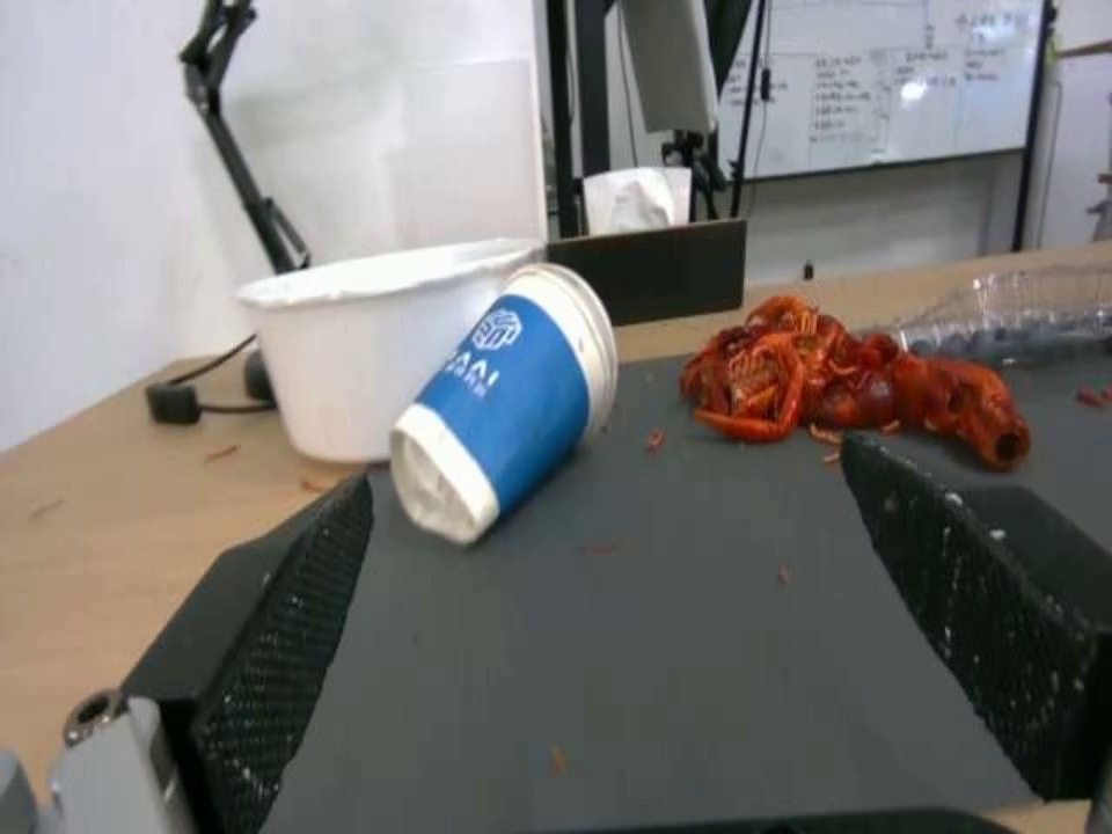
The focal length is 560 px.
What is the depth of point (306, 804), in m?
0.18
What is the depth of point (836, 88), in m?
2.42
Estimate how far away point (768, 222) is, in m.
2.71
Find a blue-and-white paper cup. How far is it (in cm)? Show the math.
Location: (510, 400)
Opposite edges: (446, 360), (567, 454)
Span in pixels = sqrt((567 - 446)**2 + (454 - 360)**2) = 153 px
True span ~ 8.1 cm
Depth = focal length * true span / span in pixels = 560 * 8.1 / 153 = 29.6 cm
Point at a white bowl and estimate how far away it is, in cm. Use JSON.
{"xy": [371, 337], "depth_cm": 34.0}
